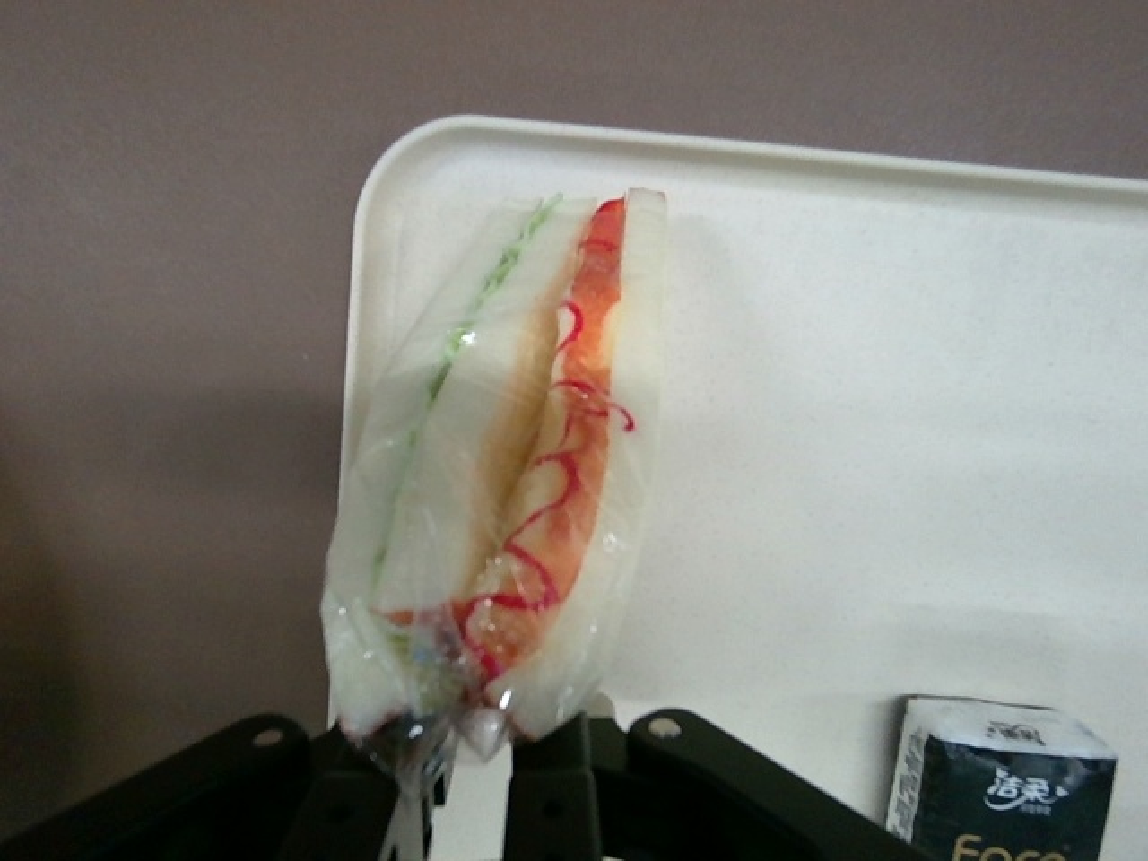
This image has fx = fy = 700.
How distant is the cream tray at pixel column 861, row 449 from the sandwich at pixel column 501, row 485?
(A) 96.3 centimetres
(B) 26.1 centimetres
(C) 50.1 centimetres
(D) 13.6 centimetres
(D)
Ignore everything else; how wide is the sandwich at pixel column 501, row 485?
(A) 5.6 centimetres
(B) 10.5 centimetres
(A)
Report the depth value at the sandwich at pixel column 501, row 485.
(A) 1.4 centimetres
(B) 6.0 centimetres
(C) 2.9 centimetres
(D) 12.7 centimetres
(D)
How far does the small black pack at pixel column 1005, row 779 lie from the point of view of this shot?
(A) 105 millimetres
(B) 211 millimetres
(B)
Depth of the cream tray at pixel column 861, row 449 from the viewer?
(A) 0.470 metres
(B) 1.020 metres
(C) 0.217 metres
(C)
